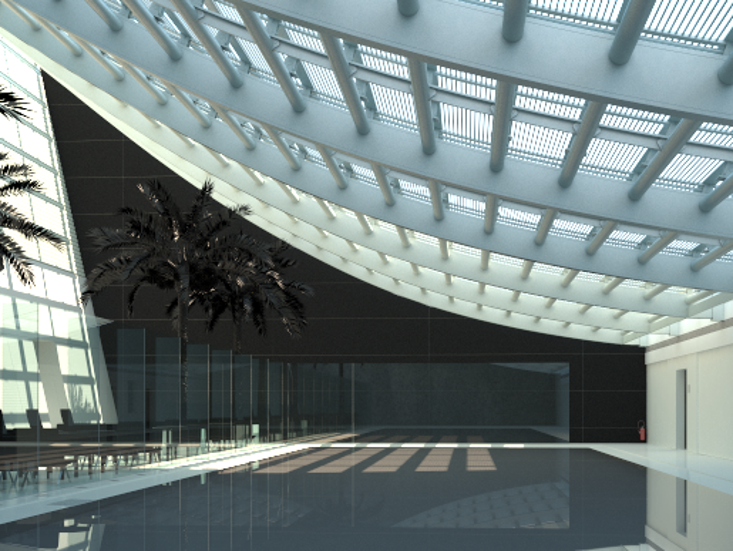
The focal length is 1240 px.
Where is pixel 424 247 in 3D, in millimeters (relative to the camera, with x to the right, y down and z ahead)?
(1377, -640, 29539)

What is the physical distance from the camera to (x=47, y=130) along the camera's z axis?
43003 mm

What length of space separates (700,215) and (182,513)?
8052 mm

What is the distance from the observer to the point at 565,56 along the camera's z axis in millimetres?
11235

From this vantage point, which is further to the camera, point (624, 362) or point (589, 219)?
point (624, 362)

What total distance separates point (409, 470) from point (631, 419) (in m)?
18.8

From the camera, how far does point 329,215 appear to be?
2927cm

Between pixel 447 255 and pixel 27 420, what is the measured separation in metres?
14.1

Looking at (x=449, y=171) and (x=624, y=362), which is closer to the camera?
(x=449, y=171)

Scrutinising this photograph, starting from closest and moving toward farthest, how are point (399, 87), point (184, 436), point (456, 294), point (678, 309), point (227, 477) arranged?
1. point (399, 87)
2. point (227, 477)
3. point (184, 436)
4. point (678, 309)
5. point (456, 294)

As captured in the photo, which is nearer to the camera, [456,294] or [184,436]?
[184,436]

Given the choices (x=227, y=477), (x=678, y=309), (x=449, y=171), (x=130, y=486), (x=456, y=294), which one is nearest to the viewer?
(x=449, y=171)

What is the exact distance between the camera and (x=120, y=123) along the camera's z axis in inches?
1448

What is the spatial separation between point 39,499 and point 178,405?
949cm

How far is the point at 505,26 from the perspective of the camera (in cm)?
1094

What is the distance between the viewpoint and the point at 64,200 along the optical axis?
42951mm

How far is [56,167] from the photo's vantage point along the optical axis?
43.0 meters

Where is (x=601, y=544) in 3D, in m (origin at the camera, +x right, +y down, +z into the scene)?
(2.12, 2.43, 11.02)

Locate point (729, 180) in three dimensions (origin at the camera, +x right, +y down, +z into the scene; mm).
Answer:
(4345, -1120, 15097)

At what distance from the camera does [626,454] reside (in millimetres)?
31689

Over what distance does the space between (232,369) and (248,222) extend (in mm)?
12260

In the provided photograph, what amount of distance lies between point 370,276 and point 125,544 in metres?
31.0

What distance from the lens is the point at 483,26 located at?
1132cm
